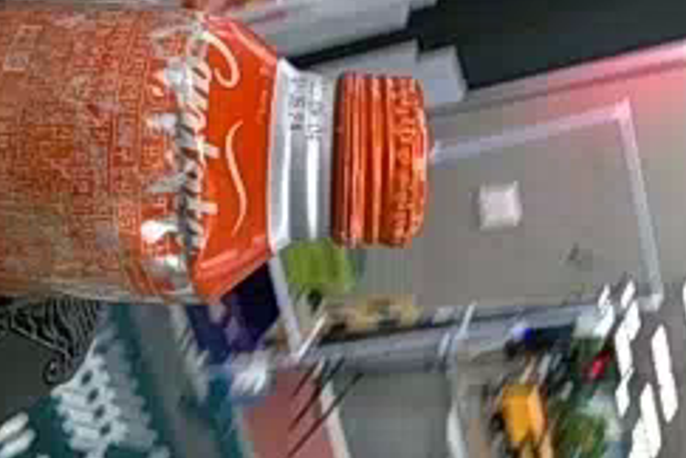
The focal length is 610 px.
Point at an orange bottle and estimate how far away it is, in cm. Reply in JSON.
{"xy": [86, 148], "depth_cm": 12.1}
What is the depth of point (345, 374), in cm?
326.7
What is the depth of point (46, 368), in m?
0.149
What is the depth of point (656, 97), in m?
1.907
